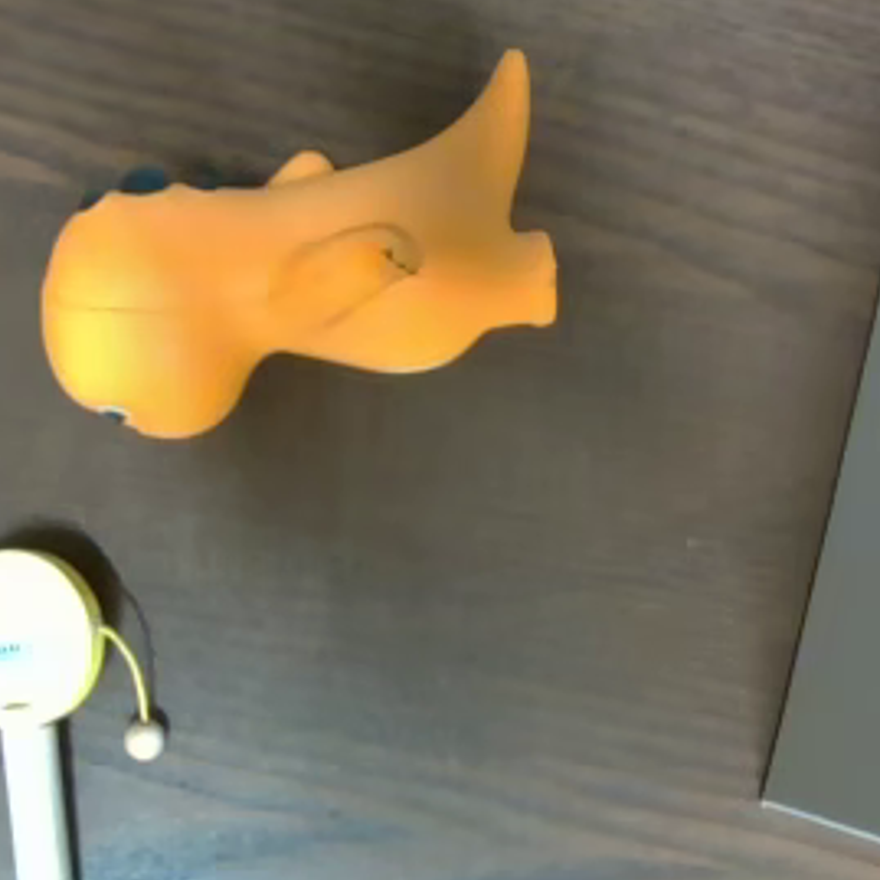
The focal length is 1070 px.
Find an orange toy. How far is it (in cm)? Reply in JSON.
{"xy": [361, 266], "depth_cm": 25.8}
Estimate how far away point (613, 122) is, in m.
0.35
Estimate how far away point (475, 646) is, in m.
0.33
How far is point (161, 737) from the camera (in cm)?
31.2
